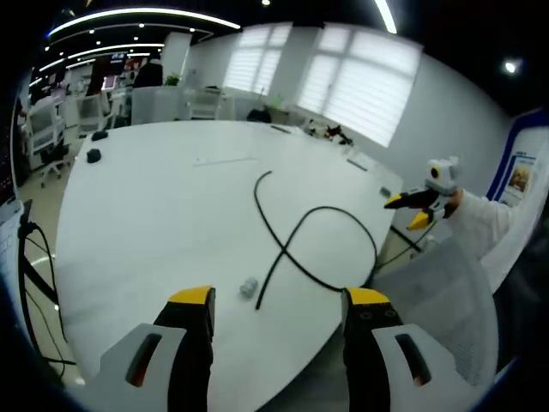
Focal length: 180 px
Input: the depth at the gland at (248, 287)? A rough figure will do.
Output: 260 millimeters
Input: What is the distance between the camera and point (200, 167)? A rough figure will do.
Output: 530 millimeters
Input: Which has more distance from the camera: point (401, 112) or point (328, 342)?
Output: point (401, 112)
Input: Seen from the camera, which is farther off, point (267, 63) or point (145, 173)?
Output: point (267, 63)
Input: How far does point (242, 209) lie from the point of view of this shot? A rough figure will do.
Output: 436 millimeters
